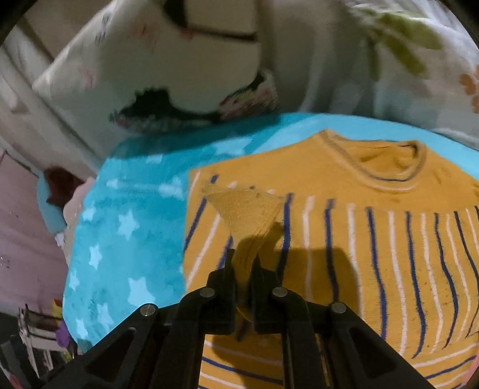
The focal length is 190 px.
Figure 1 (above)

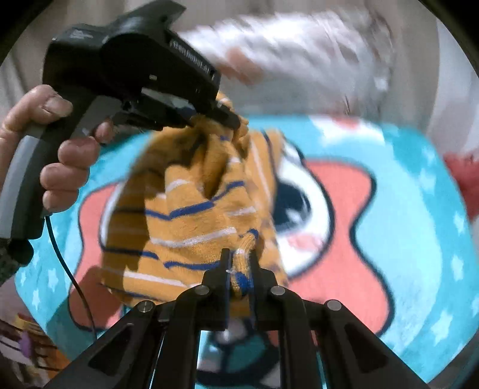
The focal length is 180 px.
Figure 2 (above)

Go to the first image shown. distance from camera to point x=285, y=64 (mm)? 217 millimeters
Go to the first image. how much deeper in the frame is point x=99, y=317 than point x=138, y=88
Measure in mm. 36 millimeters
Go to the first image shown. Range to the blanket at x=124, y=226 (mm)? 264 millimeters
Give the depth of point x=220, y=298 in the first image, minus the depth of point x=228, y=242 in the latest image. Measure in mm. -54 millimeters
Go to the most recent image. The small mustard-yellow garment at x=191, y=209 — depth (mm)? 143 millimeters
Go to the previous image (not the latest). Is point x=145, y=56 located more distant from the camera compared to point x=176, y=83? no
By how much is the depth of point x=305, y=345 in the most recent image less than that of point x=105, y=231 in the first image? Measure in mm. 234 millimeters
